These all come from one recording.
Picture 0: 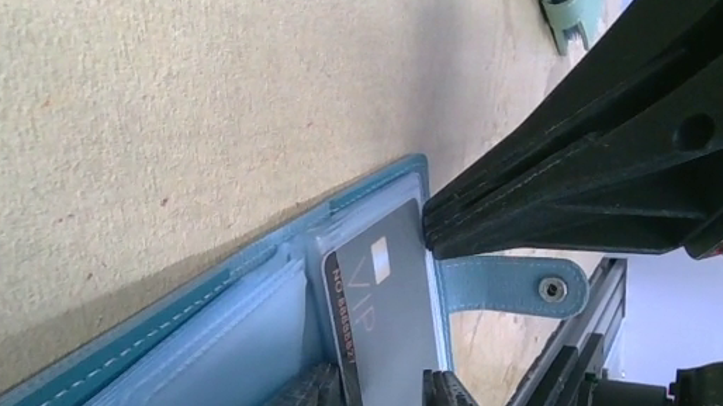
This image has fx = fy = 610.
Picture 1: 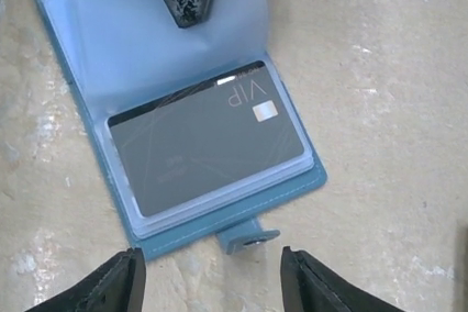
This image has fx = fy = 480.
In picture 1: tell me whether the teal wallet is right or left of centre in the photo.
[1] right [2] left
2
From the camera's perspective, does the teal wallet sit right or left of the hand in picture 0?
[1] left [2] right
1
